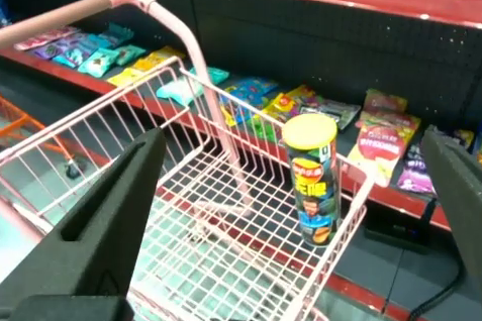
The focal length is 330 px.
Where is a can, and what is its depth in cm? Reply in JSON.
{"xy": [309, 130], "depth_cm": 41.4}
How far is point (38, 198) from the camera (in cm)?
140.0
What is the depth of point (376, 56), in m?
0.85
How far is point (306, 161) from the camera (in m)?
0.41
